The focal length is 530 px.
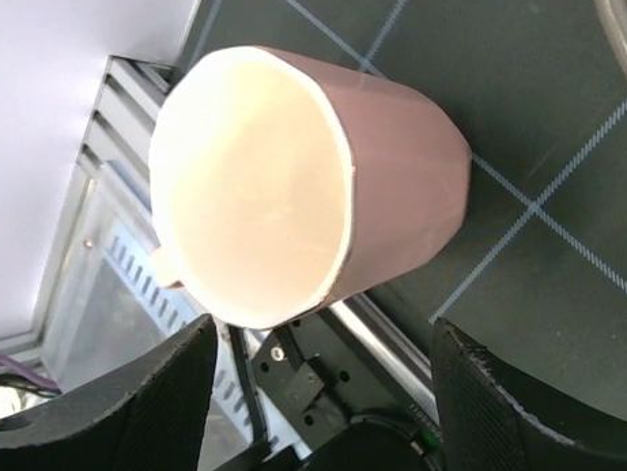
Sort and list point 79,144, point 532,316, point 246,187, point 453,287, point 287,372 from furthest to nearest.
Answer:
point 79,144, point 287,372, point 453,287, point 532,316, point 246,187

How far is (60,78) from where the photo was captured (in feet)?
1.173

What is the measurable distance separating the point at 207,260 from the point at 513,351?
13.8cm

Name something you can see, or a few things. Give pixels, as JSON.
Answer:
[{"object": "salmon-pink cup", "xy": [305, 173]}]

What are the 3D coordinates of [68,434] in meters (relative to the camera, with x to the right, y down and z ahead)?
(-0.033, 0.027, 0.071)

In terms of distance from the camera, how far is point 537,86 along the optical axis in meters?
0.208

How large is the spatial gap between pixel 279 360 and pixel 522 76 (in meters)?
0.188

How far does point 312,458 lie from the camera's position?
22.3 centimetres

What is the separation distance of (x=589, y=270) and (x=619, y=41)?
11.9 centimetres

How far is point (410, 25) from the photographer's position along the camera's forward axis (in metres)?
0.238

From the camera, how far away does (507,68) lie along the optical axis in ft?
0.703

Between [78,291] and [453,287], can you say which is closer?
[453,287]

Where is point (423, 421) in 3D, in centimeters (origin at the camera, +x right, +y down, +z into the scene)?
(5.3, 8.9, 24.9)

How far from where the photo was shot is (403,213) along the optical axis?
15.8cm

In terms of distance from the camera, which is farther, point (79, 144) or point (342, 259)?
point (79, 144)

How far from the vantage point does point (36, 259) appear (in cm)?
45.6

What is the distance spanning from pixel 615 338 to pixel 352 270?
0.125 metres

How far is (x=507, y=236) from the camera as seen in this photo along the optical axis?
22.2cm
